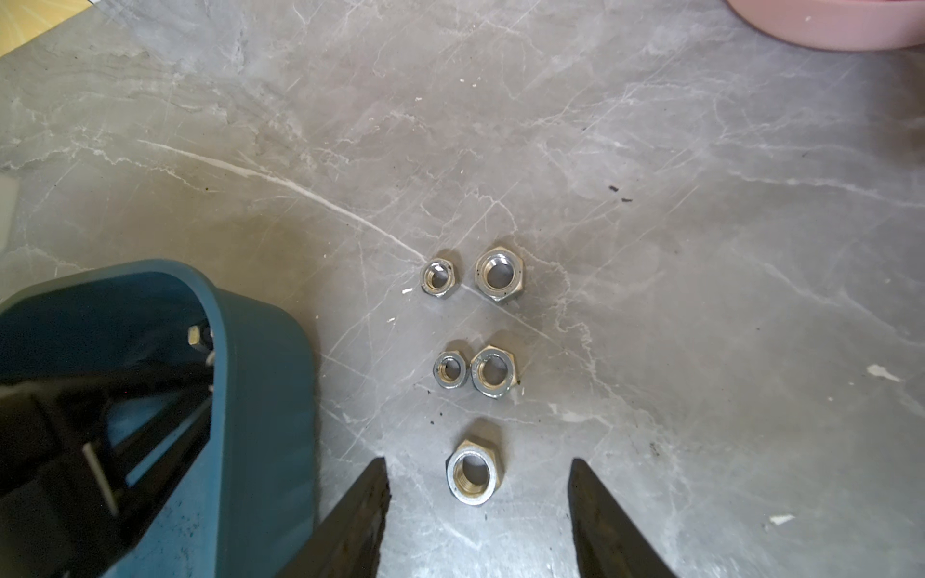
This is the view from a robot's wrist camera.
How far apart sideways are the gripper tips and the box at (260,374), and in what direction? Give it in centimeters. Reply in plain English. The left/right gap between the gripper fingers and the box at (260,374) measures 9.1 centimeters left.
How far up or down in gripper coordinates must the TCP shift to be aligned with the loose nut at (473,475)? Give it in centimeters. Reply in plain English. In the gripper's frame, the vertical correction needed to align with the loose nut at (473,475) is 5.4 centimeters down.
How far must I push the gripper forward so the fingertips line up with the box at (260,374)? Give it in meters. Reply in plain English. The remaining forward travel before the fingers are even with the box at (260,374) is 0.045 meters.
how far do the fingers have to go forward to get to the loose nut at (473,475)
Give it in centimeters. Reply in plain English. Measured along the approach axis, the fingertips are short of the loose nut at (473,475) by 3.9 centimeters.
